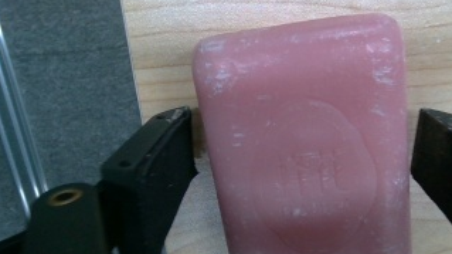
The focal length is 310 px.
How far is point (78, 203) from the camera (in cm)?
6.3
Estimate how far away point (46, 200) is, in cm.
6.4
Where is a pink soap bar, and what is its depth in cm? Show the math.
Position in the image: (299, 83)
Edges: (213, 172), (405, 145)
Apparent span = √((405 − 213)² + (172 − 145)²) = 194 px
Physical span ≈ 5.0 cm
Depth = focal length × physical span / apparent span = 310 × 5.0 / 194 = 8.0 cm
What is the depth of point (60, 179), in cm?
86.5
